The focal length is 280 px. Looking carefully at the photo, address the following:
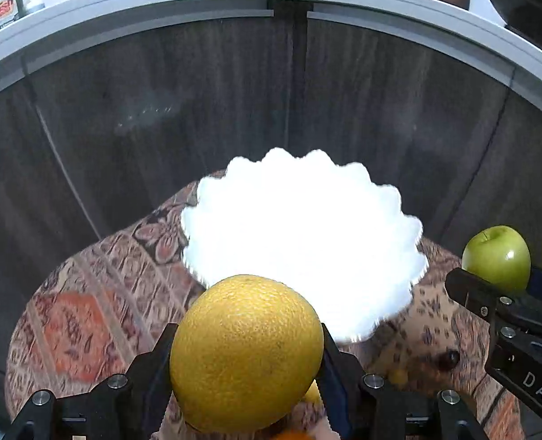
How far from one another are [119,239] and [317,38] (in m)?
0.47

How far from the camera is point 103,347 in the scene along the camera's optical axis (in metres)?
0.24

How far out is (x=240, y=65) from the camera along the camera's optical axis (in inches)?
16.59

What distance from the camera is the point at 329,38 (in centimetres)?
39.3

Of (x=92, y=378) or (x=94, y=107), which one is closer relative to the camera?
(x=92, y=378)

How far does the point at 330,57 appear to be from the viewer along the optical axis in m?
0.41

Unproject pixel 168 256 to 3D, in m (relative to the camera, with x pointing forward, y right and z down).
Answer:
(0.338, -0.133, 0.045)

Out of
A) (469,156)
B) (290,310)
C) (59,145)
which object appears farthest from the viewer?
(469,156)

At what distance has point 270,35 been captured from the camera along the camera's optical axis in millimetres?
422

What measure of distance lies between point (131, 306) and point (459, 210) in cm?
49.7

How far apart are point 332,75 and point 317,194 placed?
229 mm

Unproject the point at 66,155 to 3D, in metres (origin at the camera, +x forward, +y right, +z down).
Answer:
(0.295, -0.275, -0.100)

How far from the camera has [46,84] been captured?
22.2cm

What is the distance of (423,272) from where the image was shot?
259mm

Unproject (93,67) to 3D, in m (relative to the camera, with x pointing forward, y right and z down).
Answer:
(0.258, -0.217, -0.207)

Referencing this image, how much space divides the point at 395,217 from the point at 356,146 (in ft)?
0.63

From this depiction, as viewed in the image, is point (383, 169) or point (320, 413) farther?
point (383, 169)

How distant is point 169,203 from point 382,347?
14.29 inches

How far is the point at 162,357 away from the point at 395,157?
1.492 feet

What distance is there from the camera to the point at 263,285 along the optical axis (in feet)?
0.30

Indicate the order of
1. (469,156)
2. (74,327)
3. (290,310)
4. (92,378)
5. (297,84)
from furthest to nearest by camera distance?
(297,84), (469,156), (74,327), (92,378), (290,310)

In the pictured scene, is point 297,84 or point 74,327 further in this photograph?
point 297,84

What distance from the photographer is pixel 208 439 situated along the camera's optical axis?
0.618ft
